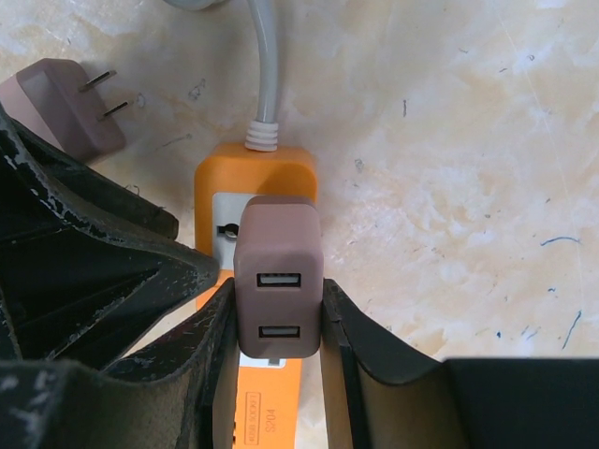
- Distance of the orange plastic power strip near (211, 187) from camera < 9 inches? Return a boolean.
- true
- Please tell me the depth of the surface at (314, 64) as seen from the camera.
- about 6.8 inches
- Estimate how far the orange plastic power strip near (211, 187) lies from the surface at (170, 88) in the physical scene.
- about 2.1 inches
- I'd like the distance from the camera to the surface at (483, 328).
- about 8.5 inches
